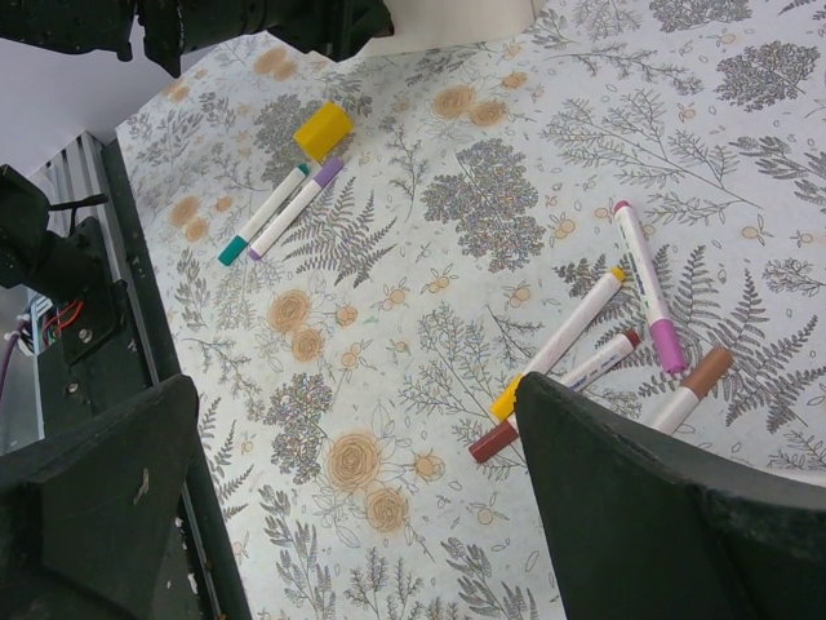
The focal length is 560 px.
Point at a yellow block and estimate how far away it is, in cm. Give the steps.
Location: (328, 125)
Endpoints: (304, 150), (343, 111)
Apparent size = √((343 − 304)² + (150 − 111)²) = 55 px
Actual size ≈ 5.3 cm
Distance from the camera = focal length × actual size ÷ apparent size = 560 × 5.3 ÷ 55 = 54.0 cm
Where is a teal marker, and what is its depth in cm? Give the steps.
Location: (298, 175)
Endpoints: (221, 263), (307, 164)
Apparent size = √((307 − 221)² + (263 − 164)²) = 131 px
Actual size ≈ 12.6 cm
Distance from the camera = focal length × actual size ÷ apparent size = 560 × 12.6 ÷ 131 = 53.9 cm
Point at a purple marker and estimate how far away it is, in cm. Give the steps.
Location: (332, 167)
Endpoints: (250, 257), (340, 159)
Apparent size = √((340 − 250)² + (257 − 159)²) = 133 px
Actual size ≈ 12.5 cm
Distance from the camera = focal length × actual size ÷ apparent size = 560 × 12.5 ÷ 133 = 52.6 cm
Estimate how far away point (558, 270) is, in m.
0.383
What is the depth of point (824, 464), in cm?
27.3
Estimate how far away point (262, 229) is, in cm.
54.0
